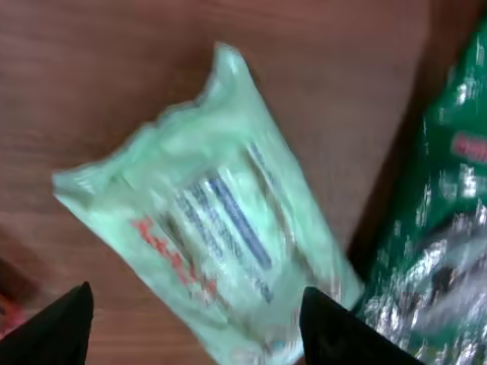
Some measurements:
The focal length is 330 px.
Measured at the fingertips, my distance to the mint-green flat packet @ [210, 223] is 3.1 cm.
